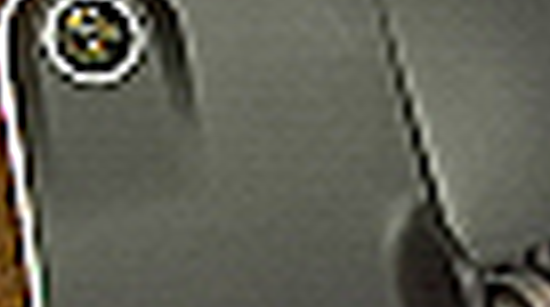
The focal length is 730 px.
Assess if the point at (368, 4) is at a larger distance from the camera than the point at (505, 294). Yes
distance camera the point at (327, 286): Somewhere near 41.8 centimetres.
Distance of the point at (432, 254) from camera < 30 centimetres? No
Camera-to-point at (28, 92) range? About 43.5 centimetres.
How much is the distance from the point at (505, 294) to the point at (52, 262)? 24.4 centimetres or so.
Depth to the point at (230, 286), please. Depth: 41.9 centimetres.
